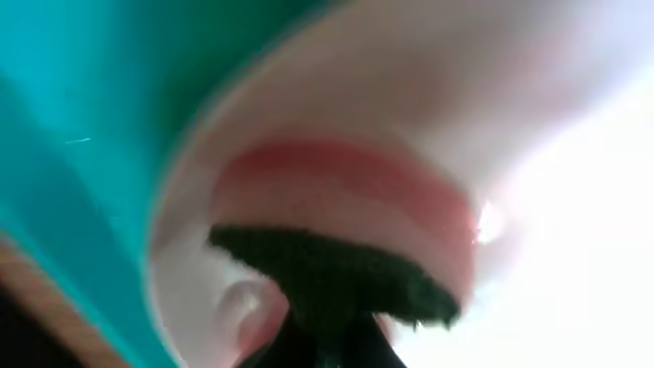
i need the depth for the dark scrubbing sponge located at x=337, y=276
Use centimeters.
6.8 centimeters
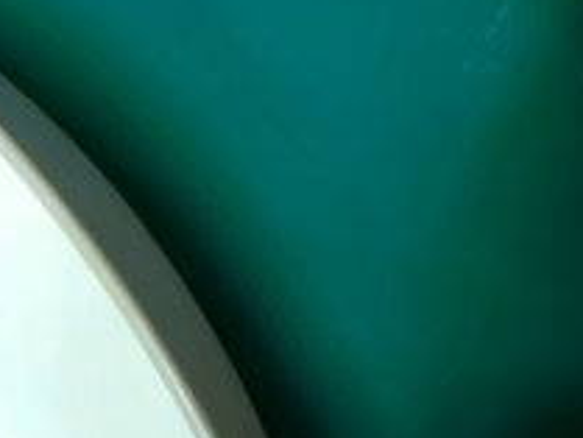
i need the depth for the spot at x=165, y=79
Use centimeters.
9.9 centimeters
